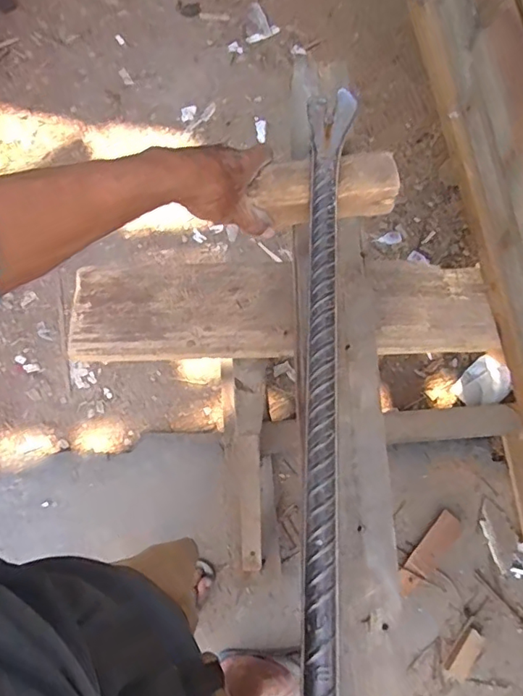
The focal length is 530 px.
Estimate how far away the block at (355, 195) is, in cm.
56.9
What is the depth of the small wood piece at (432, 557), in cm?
123.1
